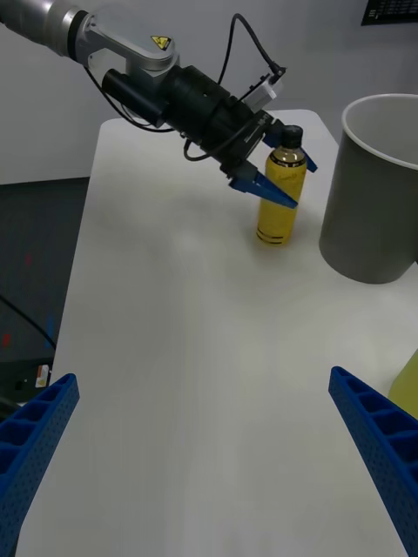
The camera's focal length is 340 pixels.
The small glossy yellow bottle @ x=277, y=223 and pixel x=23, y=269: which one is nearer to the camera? The small glossy yellow bottle @ x=277, y=223 is closer to the camera.
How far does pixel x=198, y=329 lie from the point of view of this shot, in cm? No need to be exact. 48 cm or so.
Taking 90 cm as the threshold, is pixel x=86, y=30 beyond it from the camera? No
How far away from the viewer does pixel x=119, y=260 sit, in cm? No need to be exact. Maybe 54 cm.
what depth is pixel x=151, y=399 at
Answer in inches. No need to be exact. Around 16 in.
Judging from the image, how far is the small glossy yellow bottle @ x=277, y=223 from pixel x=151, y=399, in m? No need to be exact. About 0.32 m apart.
